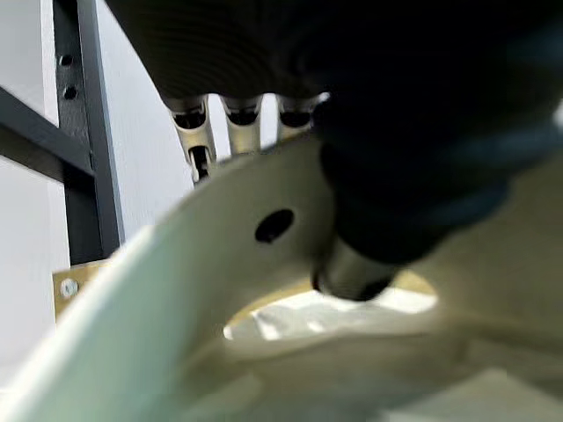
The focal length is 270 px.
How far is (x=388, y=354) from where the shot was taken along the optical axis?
3.83 inches

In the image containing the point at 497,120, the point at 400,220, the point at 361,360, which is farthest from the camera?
the point at 361,360

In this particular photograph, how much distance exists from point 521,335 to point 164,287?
0.12m

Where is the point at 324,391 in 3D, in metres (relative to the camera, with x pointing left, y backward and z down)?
(-0.010, -0.078, 0.046)

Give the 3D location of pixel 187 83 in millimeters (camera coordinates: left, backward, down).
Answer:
(27, -75, -39)

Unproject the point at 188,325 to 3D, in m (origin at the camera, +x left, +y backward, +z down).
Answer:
(0.032, -0.089, 0.032)

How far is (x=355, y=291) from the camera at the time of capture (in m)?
0.10

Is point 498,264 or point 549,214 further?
point 498,264

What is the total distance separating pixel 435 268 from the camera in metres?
0.11

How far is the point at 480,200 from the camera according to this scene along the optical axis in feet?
0.21

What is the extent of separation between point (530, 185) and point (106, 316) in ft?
0.35

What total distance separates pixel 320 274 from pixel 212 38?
0.09 m

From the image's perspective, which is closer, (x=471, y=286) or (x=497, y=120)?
(x=497, y=120)

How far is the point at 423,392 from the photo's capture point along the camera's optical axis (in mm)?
72

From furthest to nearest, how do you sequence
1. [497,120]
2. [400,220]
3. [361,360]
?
1. [361,360]
2. [400,220]
3. [497,120]

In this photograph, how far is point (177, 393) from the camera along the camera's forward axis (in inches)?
3.29

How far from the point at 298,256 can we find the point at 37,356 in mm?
79

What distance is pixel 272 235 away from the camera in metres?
0.10

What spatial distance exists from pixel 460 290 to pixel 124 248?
12.4 cm

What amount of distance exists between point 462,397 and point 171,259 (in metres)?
0.10

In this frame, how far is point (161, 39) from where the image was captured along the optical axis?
60mm

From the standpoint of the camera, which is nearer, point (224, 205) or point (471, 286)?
point (224, 205)

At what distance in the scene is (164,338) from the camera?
0.260ft
